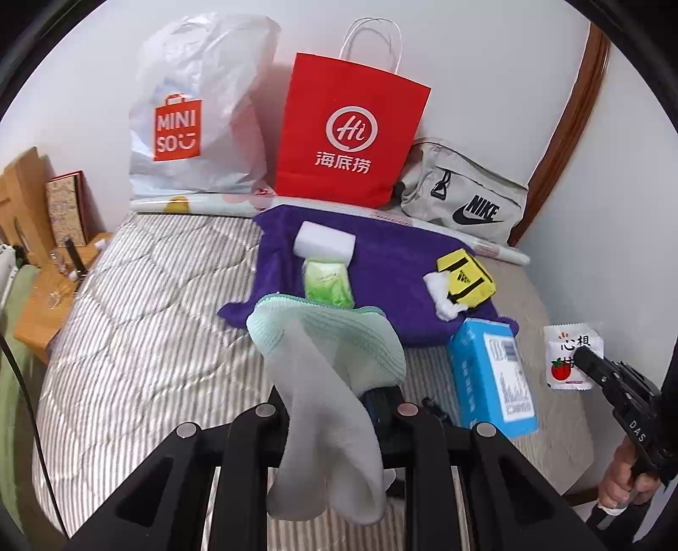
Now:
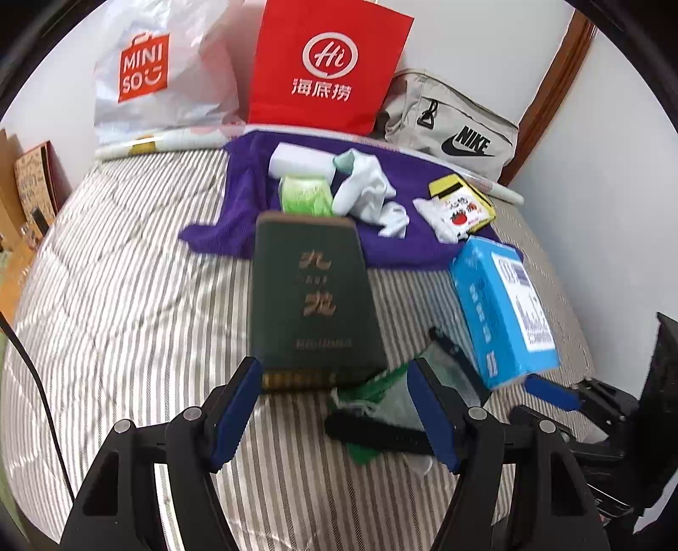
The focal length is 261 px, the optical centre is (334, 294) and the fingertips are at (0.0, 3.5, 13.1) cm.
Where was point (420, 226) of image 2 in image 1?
[425, 302]
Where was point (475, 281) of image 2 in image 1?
[467, 358]
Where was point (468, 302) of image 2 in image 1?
[460, 376]
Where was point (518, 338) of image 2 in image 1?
[497, 409]
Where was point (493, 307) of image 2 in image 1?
[478, 382]
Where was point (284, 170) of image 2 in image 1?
[307, 251]
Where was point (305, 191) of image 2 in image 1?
[325, 277]
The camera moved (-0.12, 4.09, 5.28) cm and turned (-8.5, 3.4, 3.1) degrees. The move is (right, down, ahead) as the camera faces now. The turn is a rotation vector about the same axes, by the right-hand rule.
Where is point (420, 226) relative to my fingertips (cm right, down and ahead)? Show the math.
In image 1: (425, 302)
Lens distortion: too large to triangulate
Estimated depth: about 31.8 cm
Right of the camera: about 11.1 cm
Down from the camera: about -8.9 cm
From the fingertips = (right, down, depth) - fingertips = (11.1, -8.9, 31.8) - (0.0, 3.5, 13.1) = (11.1, -12.4, 18.7) cm
Would closing now pinch that exact spot? no
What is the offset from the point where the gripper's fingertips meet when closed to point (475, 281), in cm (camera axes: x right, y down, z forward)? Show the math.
In image 1: (467, 358)
Lens distortion: too large to triangulate
Estimated depth: about 24.7 cm
Right of the camera: about 14.9 cm
Down from the camera: about -1.4 cm
From the fingertips = (right, down, depth) - fingertips = (14.9, -1.4, 24.7) - (0.0, 3.5, 13.1) = (14.9, -4.9, 11.6) cm
Would closing now pinch that exact spot? no
